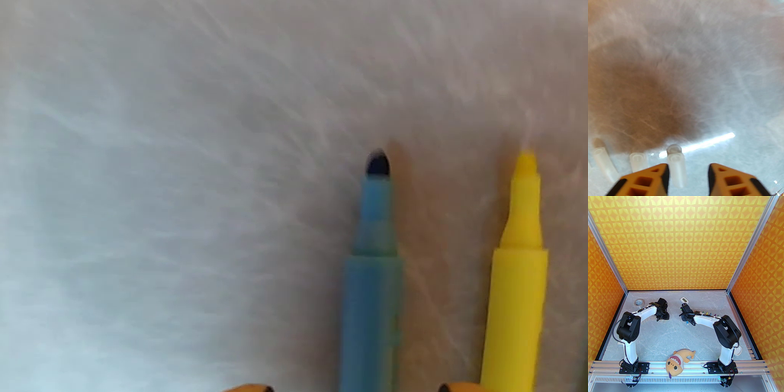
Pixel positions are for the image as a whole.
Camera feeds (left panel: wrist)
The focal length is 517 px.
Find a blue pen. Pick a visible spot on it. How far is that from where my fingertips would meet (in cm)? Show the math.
Where the fingertips would meet: at (354, 391), depth ≈ 9.0 cm
Blue pen: at (372, 313), depth ≈ 11.8 cm
Ahead = object depth - fingertip depth = 11.8 - 9.0 = 2.8 cm
Right of the fingertips ≈ 0.5 cm
Down from the fingertips ≈ -0.7 cm
Straight-line distance = sqrt(ahead^2 + right^2 + down^2) = sqrt(2.8^2 + 0.5^2 + (-0.7)^2) = 2.9 cm
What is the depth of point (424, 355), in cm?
12.7
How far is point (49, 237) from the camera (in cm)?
13.0
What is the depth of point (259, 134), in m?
0.137
